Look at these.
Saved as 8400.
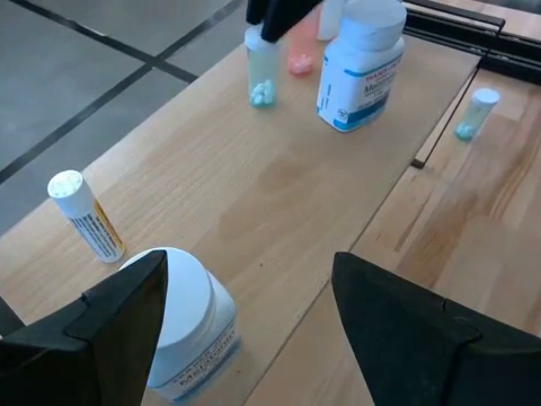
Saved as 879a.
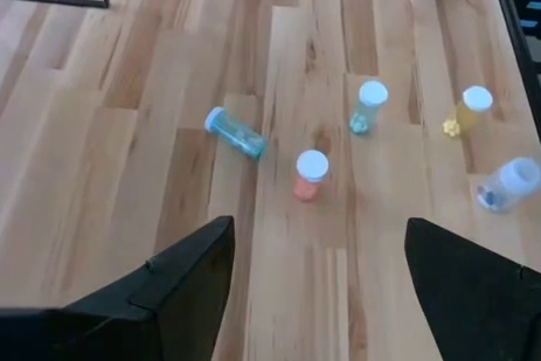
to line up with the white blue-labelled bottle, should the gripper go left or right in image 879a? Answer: right
